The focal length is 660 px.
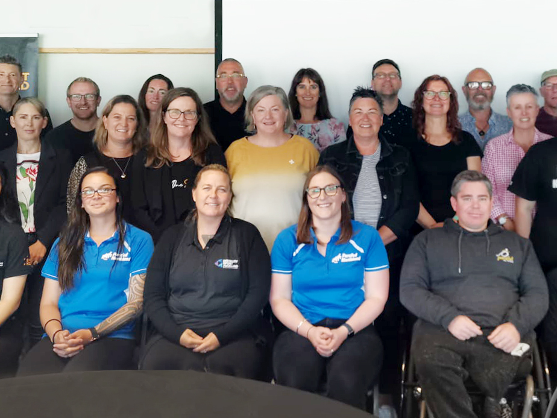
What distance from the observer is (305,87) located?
4021mm

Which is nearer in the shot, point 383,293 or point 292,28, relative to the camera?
point 383,293

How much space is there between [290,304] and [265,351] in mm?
232

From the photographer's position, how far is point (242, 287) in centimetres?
296

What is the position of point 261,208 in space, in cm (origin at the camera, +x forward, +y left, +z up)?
(333, 8, 0)

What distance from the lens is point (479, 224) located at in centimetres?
297

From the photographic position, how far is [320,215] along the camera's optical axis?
2964mm

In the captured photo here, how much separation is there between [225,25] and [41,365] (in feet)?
9.22

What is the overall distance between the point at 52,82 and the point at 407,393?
3.79 meters

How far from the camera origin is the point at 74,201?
10.6ft

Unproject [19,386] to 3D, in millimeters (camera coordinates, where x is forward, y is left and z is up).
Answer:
(1269, 480, -329)

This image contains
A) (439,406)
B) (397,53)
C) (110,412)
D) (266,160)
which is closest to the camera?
(110,412)

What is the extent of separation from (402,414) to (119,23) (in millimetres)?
3756

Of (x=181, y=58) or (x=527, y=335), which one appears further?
(x=181, y=58)

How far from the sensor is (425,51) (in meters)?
4.65

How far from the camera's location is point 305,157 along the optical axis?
11.2ft

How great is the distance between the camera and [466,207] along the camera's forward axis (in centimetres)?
297

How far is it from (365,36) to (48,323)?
2921mm

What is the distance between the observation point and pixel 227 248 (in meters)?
2.97

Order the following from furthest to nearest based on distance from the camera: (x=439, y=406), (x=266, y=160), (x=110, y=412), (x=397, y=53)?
(x=397, y=53)
(x=266, y=160)
(x=439, y=406)
(x=110, y=412)

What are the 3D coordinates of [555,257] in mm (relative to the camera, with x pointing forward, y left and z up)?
(3127, -1337, -236)

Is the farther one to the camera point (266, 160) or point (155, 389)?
point (266, 160)

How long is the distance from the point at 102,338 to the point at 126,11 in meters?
3.13
